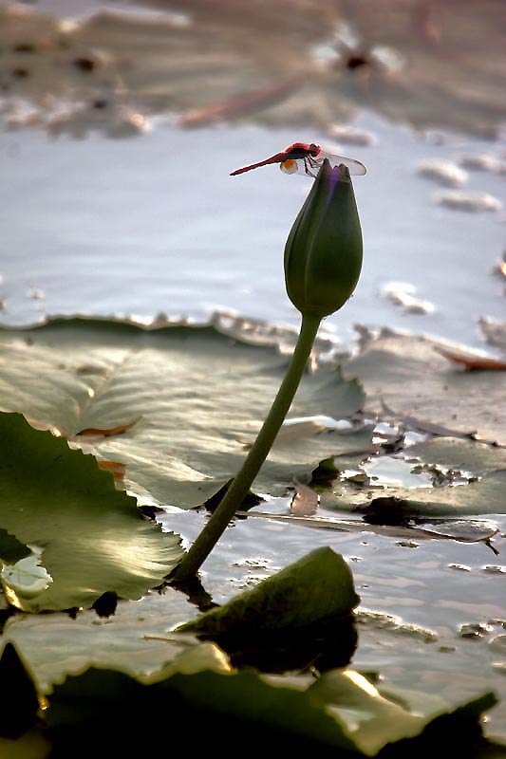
- Give me the range from the camera to the lily pad located at (287, 599). Measure in inches. Leave out the unit.
= 26.3
- Length of the straight line joining the long green stem located at (252, 456) and the lily pad located at (287, 599) in inches? Leave out the unit.
= 2.5
- What is the real-world size of the green flower bud located at (325, 246) at its longest in inches? Leave out the unit.
= 2.5
- What's the biggest dimension of the long green stem located at (252, 456) in inches? Leave out the unit.
= 5.0
- width of the green flower bud located at (325, 246) in inches? Leave out the unit.
= 1.2
- How wide do my fingers need to spread to hold the long green stem located at (252, 456) in inches? Leave out the unit.
= 0.3
- Which is at a greater distance from the camera, the green flower bud located at (325, 246) or the floating leaf located at (243, 709)?
= green flower bud
- what's the real distance the floating leaf located at (243, 709) to the green flower bud located at (325, 246)
Measure in inches. Leave out the unit.
= 7.7
